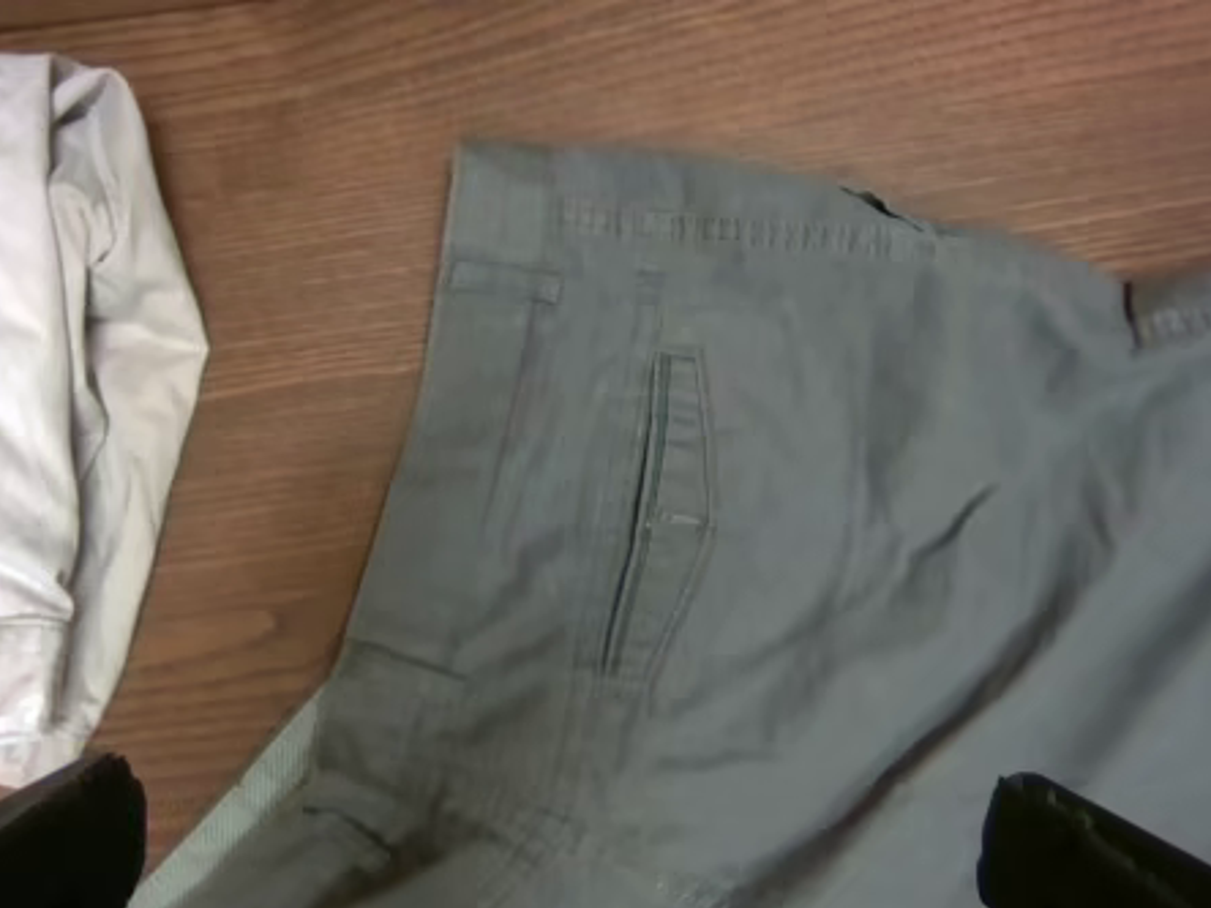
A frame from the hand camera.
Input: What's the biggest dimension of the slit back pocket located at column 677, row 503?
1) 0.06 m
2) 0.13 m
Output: 2) 0.13 m
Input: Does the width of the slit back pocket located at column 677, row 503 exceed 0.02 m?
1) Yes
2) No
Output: 1) Yes
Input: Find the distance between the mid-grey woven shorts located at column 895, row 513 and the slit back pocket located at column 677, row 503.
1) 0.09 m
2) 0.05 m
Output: 1) 0.09 m
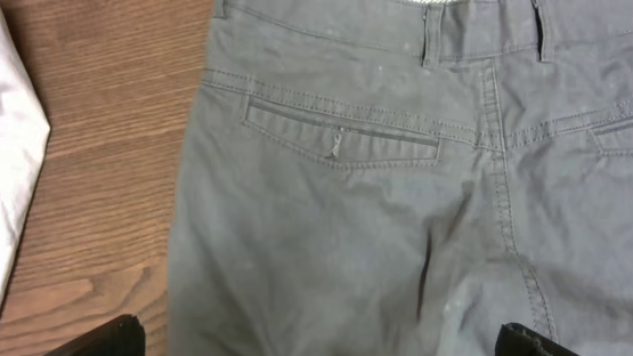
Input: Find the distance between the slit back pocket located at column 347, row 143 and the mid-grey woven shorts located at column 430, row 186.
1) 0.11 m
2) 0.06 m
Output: 2) 0.06 m
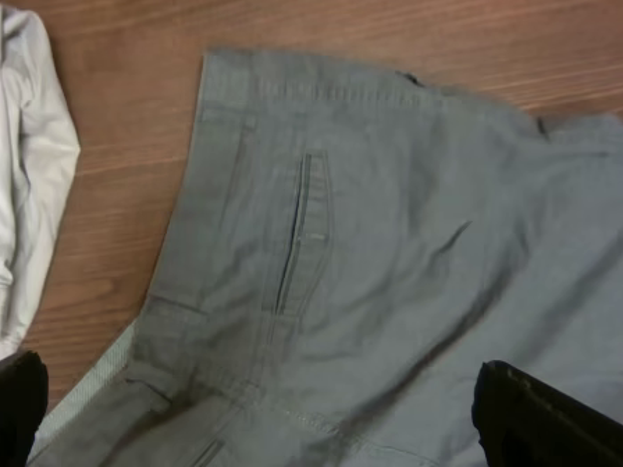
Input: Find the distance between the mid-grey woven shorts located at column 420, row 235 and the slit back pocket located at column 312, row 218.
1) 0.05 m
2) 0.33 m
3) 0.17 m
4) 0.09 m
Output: 4) 0.09 m
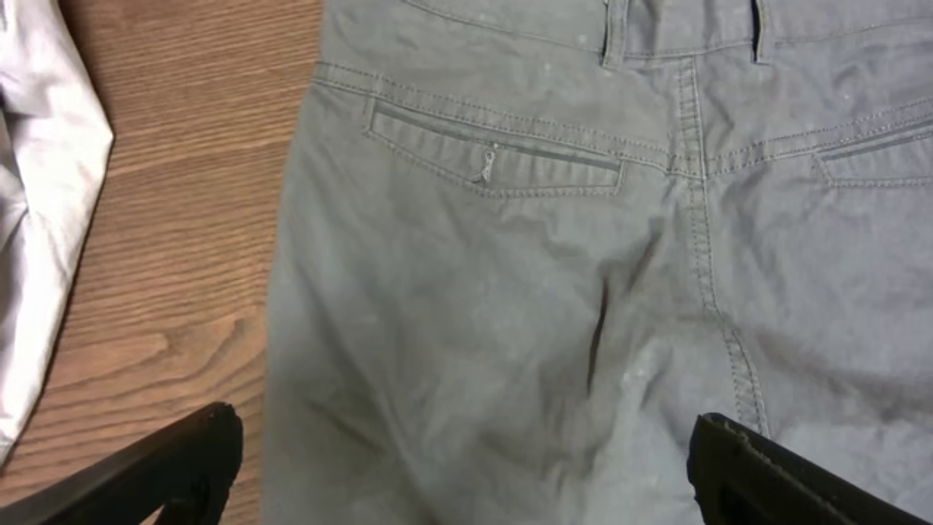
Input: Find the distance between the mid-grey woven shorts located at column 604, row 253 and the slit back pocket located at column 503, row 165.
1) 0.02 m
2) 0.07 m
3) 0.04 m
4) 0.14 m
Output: 2) 0.07 m
